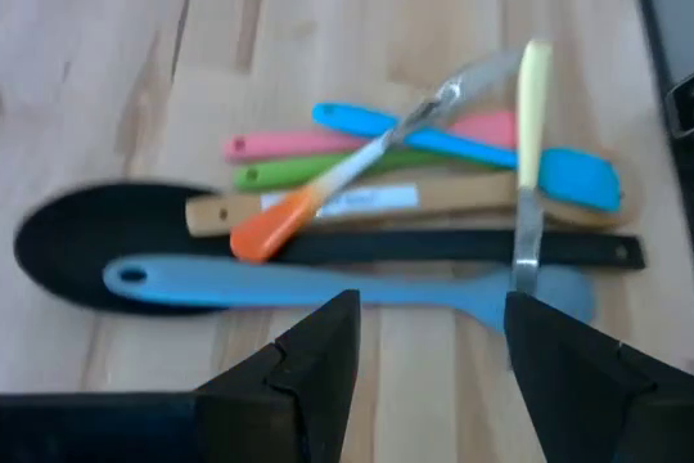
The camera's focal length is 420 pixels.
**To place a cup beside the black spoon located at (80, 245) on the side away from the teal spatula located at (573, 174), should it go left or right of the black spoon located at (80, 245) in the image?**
Left

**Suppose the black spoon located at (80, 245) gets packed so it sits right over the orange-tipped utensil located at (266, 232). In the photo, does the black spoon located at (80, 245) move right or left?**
Right

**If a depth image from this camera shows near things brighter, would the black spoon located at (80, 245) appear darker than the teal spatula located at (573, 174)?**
No

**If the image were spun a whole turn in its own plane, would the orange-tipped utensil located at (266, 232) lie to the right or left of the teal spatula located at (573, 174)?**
Left

